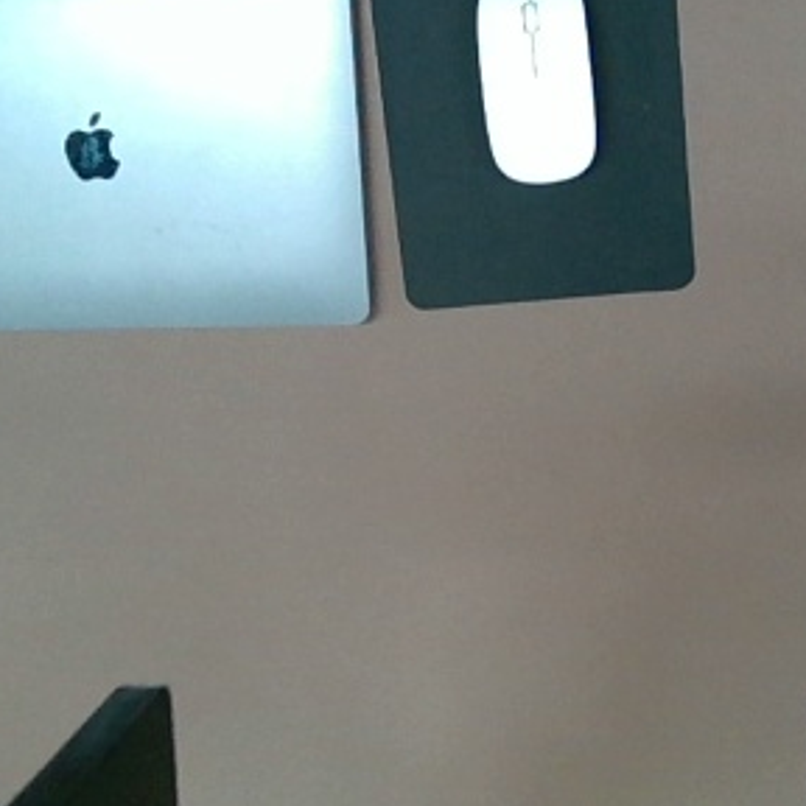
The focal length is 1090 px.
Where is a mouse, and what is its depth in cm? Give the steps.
Pixel: (535, 71)
Edge pixels: (483, 79), (591, 68)
Apparent size = √((591 - 483)² + (79 - 68)²) = 109 px
Physical size ≈ 5.8 cm
Depth = focal length × physical size / apparent size = 1090 × 5.8 / 109 = 58.0 cm
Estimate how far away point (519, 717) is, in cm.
67.2
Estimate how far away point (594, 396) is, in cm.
62.7
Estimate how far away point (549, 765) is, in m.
0.68
